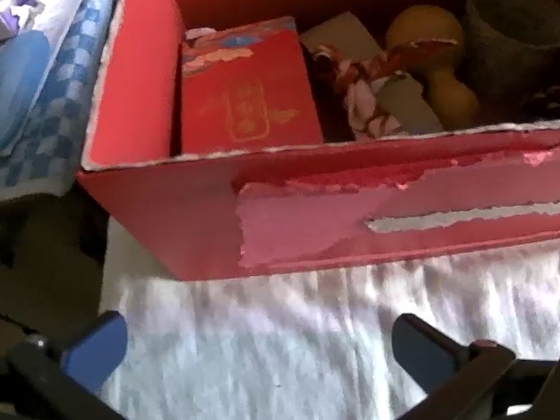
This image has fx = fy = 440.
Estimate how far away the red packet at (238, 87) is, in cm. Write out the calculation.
Real size ≈ 8.0 cm
Opposite edges: (180, 95), (308, 79)
Size in pixels = √((308 − 180)² + (95 − 79)²) = 129 px
Distance from the camera = focal length × real size / size in pixels = 440 × 8.0 / 129 = 27.3 cm
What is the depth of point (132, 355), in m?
0.248
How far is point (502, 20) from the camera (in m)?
0.286
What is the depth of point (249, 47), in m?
0.277
